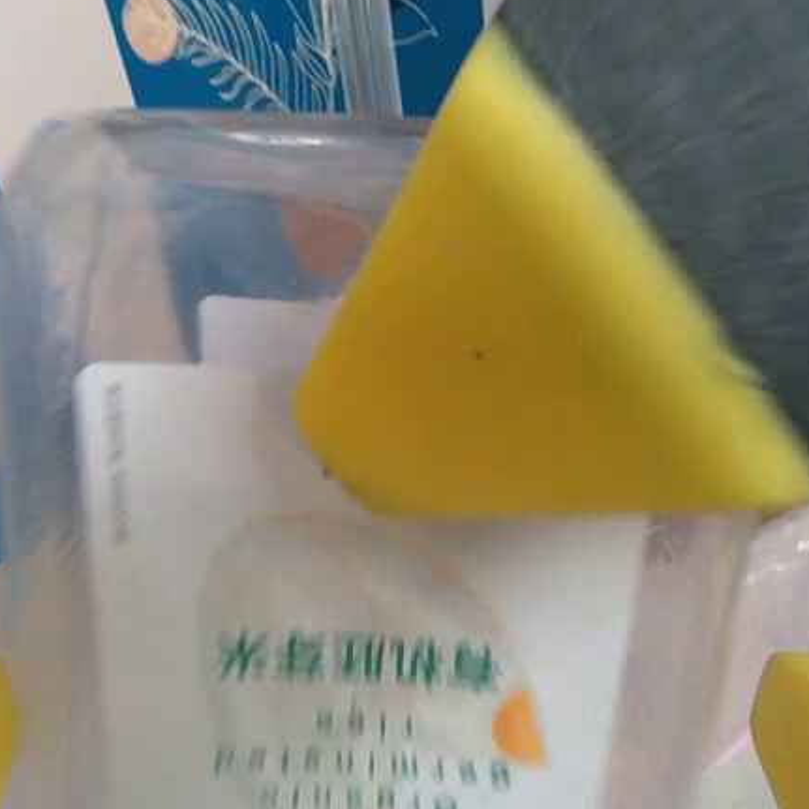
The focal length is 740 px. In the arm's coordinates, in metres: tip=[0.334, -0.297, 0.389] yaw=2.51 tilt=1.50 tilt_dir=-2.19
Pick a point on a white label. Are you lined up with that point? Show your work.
White label: at (310, 650)
Where the gripper would land if lowered vertically: (385, 694)
Offset right in the image ≈ -0.005 m
Offset up in the image ≈ -0.010 m, after correcting for the viewing angle (in raw pixels, the point is above the landing spot)
Image right, in the arm's axes = (cos(yaw), sin(yaw)) = (cos(2.51), sin(2.51)) = (-0.807, 0.590)
Image up, in the arm's axes = (-sin(yaw), cos(yaw)) = (-0.590, -0.807)
Move = offset right * image right + offset up * image up = -0.005 * (-0.807, 0.590) + (-0.010) * (-0.590, -0.807) = (0.010, 0.005) m
Target = tip + move = (0.334, -0.297) + (0.010, 0.005) = (0.344, -0.292) m
Length of the move = sqrt(0.010^2 + 0.005^2) = 0.011 m
Lined up (within 0.02 m)? 0.011 < 0.02, so yes
